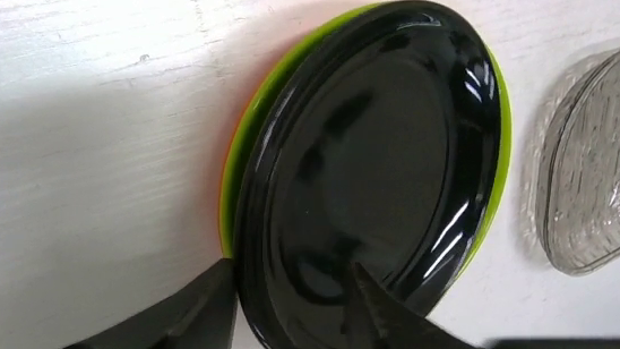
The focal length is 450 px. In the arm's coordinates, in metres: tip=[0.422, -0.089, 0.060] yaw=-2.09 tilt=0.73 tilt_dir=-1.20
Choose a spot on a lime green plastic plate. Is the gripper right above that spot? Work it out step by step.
Lime green plastic plate: pixel (502, 115)
Where the gripper would land: (273, 257)
Gap right in the picture ≈ 0.120 m
Gap up in the picture ≈ 0.043 m
Picture right, in the arm's axes = (cos(yaw), sin(yaw)) = (cos(-2.09), sin(-2.09)) = (-0.496, -0.868)
Picture up, in the arm's axes = (-sin(yaw), cos(yaw)) = (0.868, -0.496)
Move = gap right × picture right + gap up × picture up = 0.120 × (-0.496, -0.868) + 0.043 × (0.868, -0.496) = (-0.022, -0.125) m
Goal = tip + move = (0.422, -0.089) + (-0.022, -0.125) = (0.400, -0.214) m
Length of the move = √((-0.022)² + (-0.125)²) = 0.127 m
Lined up (within 0.02 m)? 0.127 ≥ 0.02, so no
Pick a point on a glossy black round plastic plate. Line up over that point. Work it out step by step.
Glossy black round plastic plate: pixel (376, 160)
Where the gripper would land: (273, 257)
Gap right in the picture ≈ 0.056 m
Gap up in the picture ≈ 0.026 m
Picture right, in the arm's axes = (cos(yaw), sin(yaw)) = (cos(-2.09), sin(-2.09)) = (-0.496, -0.868)
Picture up, in the arm's axes = (-sin(yaw), cos(yaw)) = (0.868, -0.496)
Move = gap right × picture right + gap up × picture up = 0.056 × (-0.496, -0.868) + 0.026 × (0.868, -0.496) = (-0.005, -0.062) m
Goal = tip + move = (0.422, -0.089) + (-0.005, -0.062) = (0.417, -0.151) m
Length of the move = √((-0.005)² + (-0.062)²) = 0.062 m
Lined up already (within 0.02 m)? 0.062 ≥ 0.02, so no
